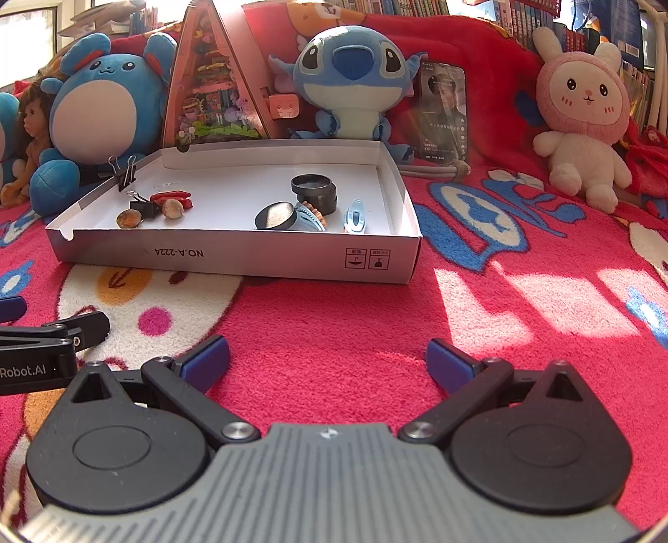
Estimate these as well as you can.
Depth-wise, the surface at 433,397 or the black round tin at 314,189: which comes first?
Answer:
The surface at 433,397 is closer to the camera.
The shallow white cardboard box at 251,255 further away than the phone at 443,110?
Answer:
No
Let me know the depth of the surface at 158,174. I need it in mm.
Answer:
It's 354 mm away.
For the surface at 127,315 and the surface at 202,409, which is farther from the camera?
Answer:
The surface at 127,315 is farther.
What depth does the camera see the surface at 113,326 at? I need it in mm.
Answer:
Maybe 154 mm.
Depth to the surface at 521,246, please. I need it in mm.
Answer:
That's 232 mm.
